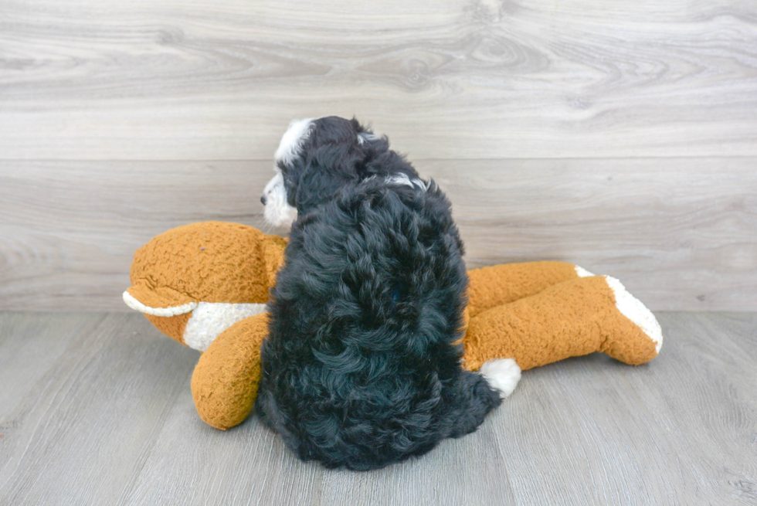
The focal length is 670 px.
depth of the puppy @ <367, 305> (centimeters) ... 49.6
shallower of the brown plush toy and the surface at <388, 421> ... surface at <388, 421>
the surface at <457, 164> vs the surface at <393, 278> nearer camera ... surface at <393, 278>
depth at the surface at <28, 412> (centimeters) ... 61.5
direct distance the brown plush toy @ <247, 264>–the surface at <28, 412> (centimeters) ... 24.1
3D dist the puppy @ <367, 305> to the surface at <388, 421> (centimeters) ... 9.1
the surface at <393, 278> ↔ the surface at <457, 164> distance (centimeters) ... 26.3
